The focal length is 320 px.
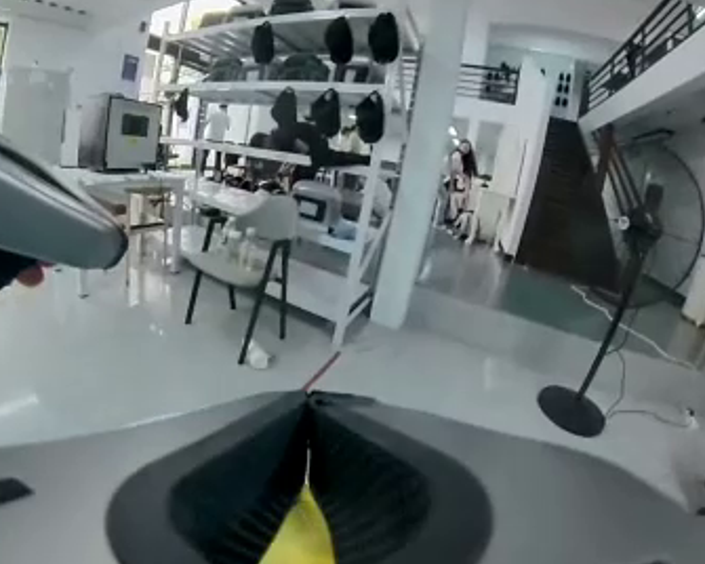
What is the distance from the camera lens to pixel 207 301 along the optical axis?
6.672 ft

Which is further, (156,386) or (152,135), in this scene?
(152,135)

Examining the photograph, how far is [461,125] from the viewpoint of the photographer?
711.8 centimetres

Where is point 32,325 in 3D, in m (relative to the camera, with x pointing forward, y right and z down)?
(1.273, -1.765, 0.320)

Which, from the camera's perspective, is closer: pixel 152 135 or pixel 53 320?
pixel 53 320

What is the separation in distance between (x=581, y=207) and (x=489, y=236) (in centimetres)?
148.1

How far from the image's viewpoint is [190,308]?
1712mm

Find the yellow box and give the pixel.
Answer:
(295, 554)

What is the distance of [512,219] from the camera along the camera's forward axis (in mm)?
3716

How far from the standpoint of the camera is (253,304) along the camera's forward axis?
215.4 centimetres

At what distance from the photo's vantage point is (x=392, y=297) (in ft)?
7.312

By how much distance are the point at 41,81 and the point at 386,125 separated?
511.3cm

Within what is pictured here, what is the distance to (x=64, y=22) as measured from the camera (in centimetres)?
258.4

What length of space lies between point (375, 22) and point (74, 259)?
1669 millimetres

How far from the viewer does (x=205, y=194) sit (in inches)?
82.53

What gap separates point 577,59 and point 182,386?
32.261ft

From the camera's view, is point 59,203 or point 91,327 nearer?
point 59,203

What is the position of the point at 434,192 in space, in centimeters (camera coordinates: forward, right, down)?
(197.6, 53.6, -56.2)
